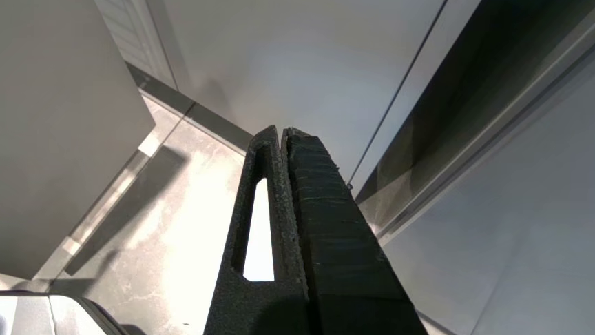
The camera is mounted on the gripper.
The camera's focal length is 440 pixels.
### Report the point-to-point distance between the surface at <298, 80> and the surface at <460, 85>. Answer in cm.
I get 18.0 cm.

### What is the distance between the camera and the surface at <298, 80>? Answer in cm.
The depth is 50.9 cm.

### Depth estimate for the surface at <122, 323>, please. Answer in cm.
Its depth is about 71.3 cm.

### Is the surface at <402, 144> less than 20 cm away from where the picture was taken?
no

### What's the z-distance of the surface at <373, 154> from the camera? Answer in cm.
I'd say 57.2 cm.

